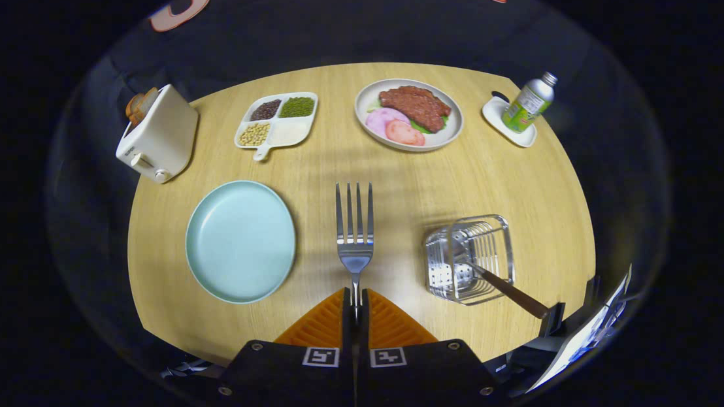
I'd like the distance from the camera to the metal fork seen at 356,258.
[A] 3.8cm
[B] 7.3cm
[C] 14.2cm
[C]
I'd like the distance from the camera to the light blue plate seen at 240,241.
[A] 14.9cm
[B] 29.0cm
[B]
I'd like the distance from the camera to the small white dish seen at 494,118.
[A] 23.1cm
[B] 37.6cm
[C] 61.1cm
[B]
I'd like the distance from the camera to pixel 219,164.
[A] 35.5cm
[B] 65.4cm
[A]
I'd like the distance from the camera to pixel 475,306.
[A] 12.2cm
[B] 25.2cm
[B]
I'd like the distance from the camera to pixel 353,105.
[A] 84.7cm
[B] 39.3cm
[B]
